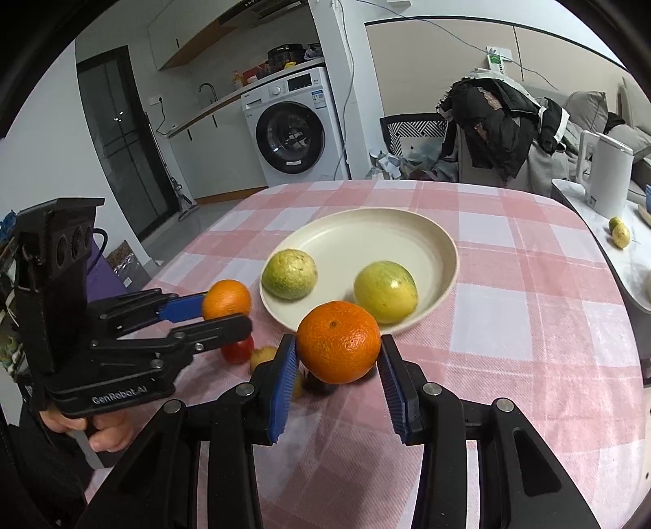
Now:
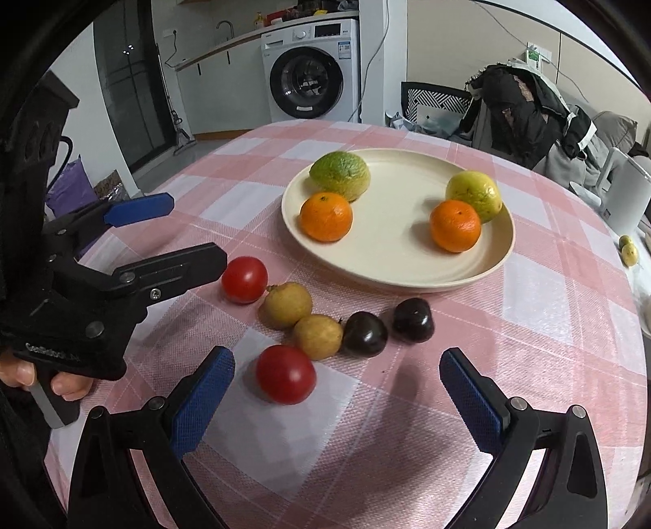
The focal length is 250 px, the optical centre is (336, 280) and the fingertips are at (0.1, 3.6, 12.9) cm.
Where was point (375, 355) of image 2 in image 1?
[332, 394]
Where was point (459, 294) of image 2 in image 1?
[408, 335]
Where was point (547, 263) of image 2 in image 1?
[506, 285]
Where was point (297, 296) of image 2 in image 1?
[268, 356]
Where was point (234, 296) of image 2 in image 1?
[232, 359]
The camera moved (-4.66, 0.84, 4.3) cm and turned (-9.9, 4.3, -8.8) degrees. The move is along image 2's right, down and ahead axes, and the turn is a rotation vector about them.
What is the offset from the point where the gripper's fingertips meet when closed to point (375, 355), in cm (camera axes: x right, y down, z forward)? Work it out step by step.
Match in image 1: (332, 394)
Lens distortion: small
Without the rotation = (332, 394) rotated by (9.9, -4.3, 8.8) degrees = (301, 343)
Parallax in x = 301 − 375 = -74 px
Pixels from centre = 301 − 336 = -35 px
Depth = (focal length × move right − pixels from centre × move ahead) ÷ parallax = (250 × (-4.66) − (-35) × 4.3) ÷ (-74) = (-1165 − (-150.5)) ÷ (-74) = -1014.5 ÷ (-74) = 13.7 cm
Right of the camera = (x − centre x) × depth ÷ focal length = (375 − 336) × 13.7 ÷ 250 = 2.1 cm
Down from the camera = (y − centre y) × depth ÷ focal length = (355 − 280) × 13.7 ÷ 250 = 4.1 cm
From the fingertips = (right, down, depth) − fingertips = (2.1, 4.1, 13.7) − (0.1, 3.6, 12.9) = (2.0, 0.5, 0.8) cm
Between the fingers? maybe
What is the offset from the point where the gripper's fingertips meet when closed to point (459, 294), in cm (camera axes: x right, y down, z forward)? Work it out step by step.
Match in image 1: (408, 335)
Lens distortion: too large to triangulate
Estimated depth ≈ 15.7 cm
Right of the camera ≈ 8.5 cm
Down from the camera ≈ 0.9 cm
From the fingertips = (right, down, depth) − fingertips = (8.5, 0.9, 15.7) − (0.1, 3.6, 12.9) = (8.4, -2.7, 2.8) cm
Between the fingers? no
